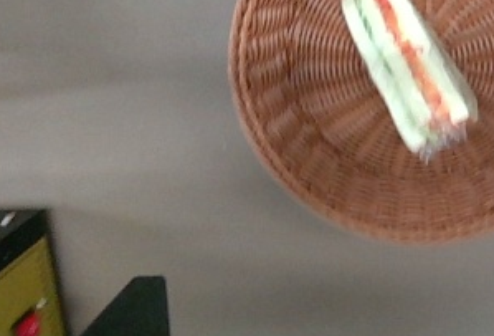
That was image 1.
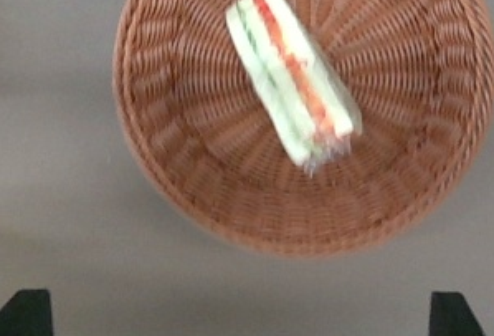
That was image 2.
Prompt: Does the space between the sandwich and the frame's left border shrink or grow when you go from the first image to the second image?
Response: shrink

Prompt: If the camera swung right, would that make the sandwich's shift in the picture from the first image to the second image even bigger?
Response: yes

